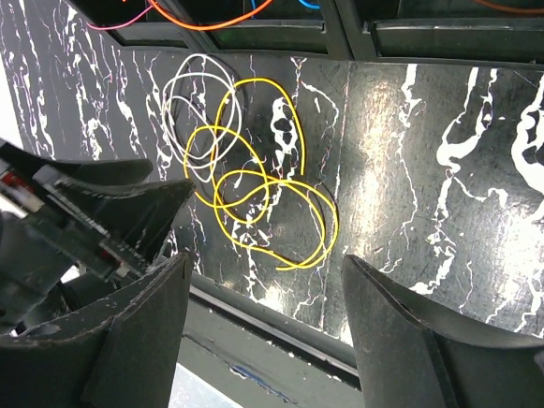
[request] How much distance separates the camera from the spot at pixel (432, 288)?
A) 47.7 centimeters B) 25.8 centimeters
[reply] B) 25.8 centimeters
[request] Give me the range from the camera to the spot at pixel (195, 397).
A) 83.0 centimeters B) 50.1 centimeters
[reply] B) 50.1 centimeters
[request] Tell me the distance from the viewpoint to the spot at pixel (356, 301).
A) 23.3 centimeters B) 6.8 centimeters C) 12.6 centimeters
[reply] C) 12.6 centimeters
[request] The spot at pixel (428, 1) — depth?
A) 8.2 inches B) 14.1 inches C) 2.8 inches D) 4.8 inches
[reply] A) 8.2 inches
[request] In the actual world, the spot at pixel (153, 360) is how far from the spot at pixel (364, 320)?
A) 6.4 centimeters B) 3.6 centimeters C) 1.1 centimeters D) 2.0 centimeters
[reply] A) 6.4 centimeters
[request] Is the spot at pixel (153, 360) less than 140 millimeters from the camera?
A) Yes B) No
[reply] A) Yes
